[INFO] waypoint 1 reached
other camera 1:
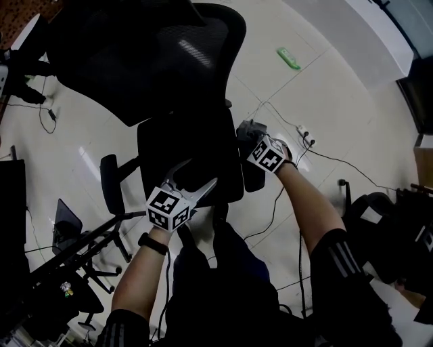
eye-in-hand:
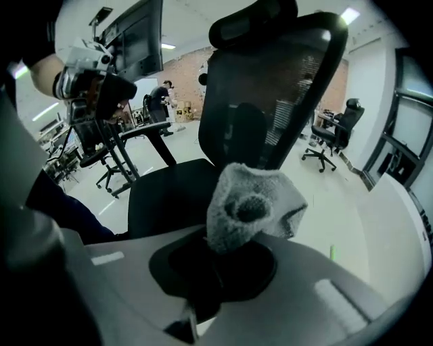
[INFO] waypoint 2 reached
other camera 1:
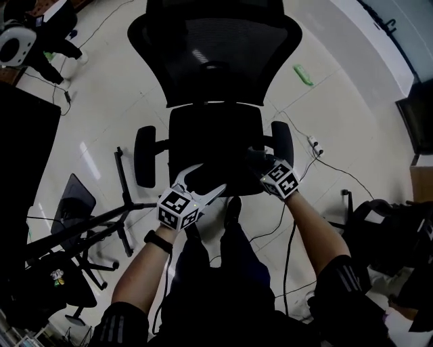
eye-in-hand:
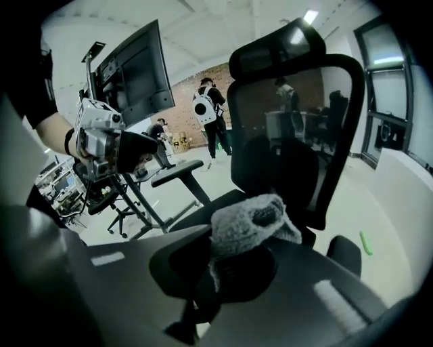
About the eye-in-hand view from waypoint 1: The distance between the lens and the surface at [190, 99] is 3.16 m.
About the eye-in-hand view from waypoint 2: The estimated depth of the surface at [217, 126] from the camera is 1.74 m.
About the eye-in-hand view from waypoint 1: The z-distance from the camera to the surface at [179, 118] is 3.38 m.
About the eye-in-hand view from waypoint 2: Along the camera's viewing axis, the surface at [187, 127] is 3.51 m out.
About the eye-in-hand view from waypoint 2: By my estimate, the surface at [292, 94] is 0.24 m from the camera.
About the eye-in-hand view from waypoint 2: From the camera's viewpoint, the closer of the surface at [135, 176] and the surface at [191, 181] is the surface at [191, 181].
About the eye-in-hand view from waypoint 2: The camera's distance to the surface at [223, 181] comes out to 1.57 m.
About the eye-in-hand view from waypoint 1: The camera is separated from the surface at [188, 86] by 2.85 m.
